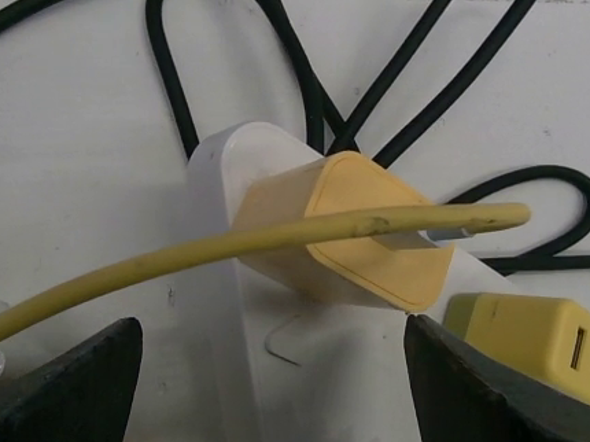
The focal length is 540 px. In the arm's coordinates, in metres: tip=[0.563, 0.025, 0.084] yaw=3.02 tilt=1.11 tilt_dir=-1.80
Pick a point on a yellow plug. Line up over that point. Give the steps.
Yellow plug: at (380, 269)
Going straight down, the gripper lands at: (270, 325)
Error right in the picture ≈ 0.018 m
Error up in the picture ≈ 0.009 m
Picture right, in the arm's axes = (cos(yaw), sin(yaw)) = (cos(3.02), sin(3.02)) = (-0.993, 0.121)
Picture up, in the arm's axes = (-sin(yaw), cos(yaw)) = (-0.121, -0.993)
Move = error right × picture right + error up × picture up = 0.018 × (-0.993, 0.121) + 0.009 × (-0.121, -0.993) = (-0.019, -0.007) m
Target = tip + move = (0.563, 0.025) + (-0.019, -0.007) = (0.544, 0.018) m
Length of the move = √((-0.019)² + (-0.007)²) = 0.02025 m
Already lined up (within 0.02 m)? 0.02025 ≥ 0.02, so no
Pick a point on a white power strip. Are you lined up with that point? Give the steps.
White power strip: at (309, 437)
Going straight down, the gripper lands at: (270, 325)
Error right in the picture ≈ 0.014 m
Error up in the picture ≈ -0.032 m
Picture right, in the arm's axes = (cos(yaw), sin(yaw)) = (cos(3.02), sin(3.02)) = (-0.993, 0.121)
Picture up, in the arm's axes = (-sin(yaw), cos(yaw)) = (-0.121, -0.993)
Move = error right × picture right + error up × picture up = 0.014 × (-0.993, 0.121) + (-0.032) × (-0.121, -0.993) = (-0.010, 0.033) m
Target = tip + move = (0.563, 0.025) + (-0.010, 0.033) = (0.553, 0.058) m
Length of the move = √((-0.010)² + 0.033²) = 0.034 m
Lined up (within 0.02 m)? 0.034 ≥ 0.02, so no
